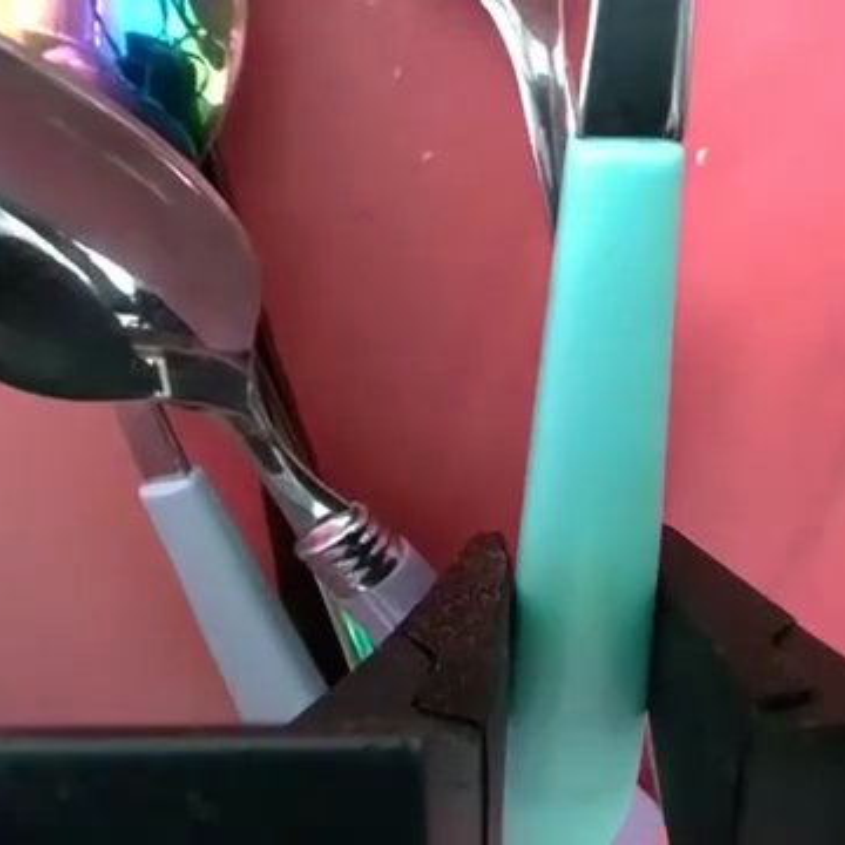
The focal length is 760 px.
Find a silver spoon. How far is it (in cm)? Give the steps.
Position in the image: (76, 289)
Opposite edges: (29, 390), (180, 157)
Apparent size = √((180 - 29)² + (390 - 157)²) = 278 px
True size ≈ 2.8 cm
Depth = focal length × true size / apparent size = 760 × 2.8 / 278 = 7.7 cm
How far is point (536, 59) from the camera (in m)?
0.08
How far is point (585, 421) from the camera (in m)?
0.08
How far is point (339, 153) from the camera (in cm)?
8.8
